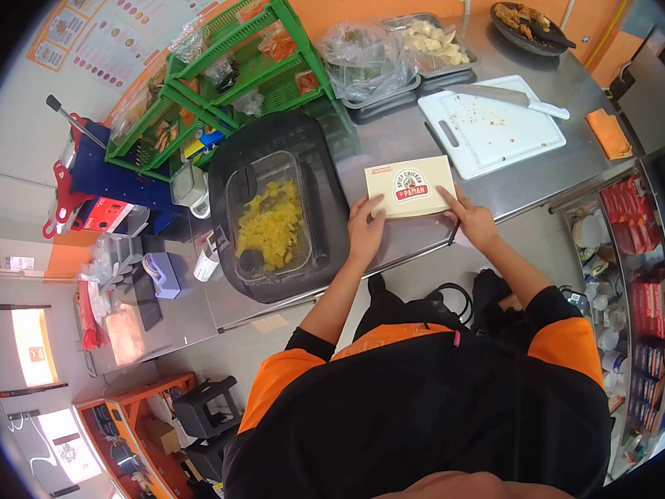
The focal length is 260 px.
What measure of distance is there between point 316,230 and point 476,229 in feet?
1.279

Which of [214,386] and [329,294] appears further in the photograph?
[214,386]

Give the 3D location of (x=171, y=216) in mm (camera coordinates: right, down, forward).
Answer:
(-569, -120, 771)

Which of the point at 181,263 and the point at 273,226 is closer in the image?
the point at 273,226

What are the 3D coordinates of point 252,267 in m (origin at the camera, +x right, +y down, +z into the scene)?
(-0.187, 0.040, 0.582)

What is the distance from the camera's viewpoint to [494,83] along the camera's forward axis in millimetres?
479

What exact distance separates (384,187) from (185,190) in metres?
0.570

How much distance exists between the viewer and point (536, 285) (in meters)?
0.326

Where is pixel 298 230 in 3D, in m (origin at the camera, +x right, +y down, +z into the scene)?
(-0.079, -0.044, 0.600)

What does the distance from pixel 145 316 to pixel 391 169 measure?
1032mm

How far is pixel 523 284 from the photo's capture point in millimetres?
342

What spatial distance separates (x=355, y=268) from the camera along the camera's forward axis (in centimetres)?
45.1

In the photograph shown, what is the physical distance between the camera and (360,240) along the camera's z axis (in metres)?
0.461

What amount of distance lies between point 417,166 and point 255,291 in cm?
49.1

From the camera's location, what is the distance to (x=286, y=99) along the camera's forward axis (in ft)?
2.216

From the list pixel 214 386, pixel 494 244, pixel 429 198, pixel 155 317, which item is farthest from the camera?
pixel 214 386

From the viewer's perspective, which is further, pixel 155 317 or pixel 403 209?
pixel 155 317

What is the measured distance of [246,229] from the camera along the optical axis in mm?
610

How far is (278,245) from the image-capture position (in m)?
0.598

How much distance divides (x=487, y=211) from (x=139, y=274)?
1.222 metres

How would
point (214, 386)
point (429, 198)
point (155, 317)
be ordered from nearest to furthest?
point (429, 198) → point (155, 317) → point (214, 386)

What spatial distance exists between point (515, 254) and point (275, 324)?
1.176 m

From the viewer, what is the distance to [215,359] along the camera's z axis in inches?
76.15
